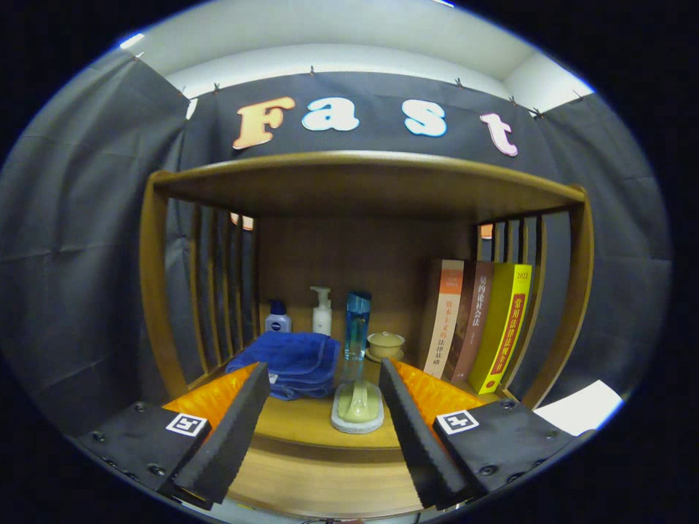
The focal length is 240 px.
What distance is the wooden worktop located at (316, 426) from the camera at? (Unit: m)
About 0.27 m.
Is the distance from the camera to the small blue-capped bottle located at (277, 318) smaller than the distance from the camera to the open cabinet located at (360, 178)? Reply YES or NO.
NO.
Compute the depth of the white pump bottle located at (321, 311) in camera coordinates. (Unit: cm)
About 55 cm.
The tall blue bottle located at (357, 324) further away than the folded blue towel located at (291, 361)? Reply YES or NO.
YES.
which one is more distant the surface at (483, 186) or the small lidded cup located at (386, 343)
The small lidded cup located at (386, 343).
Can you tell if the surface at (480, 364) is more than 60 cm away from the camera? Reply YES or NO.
NO.
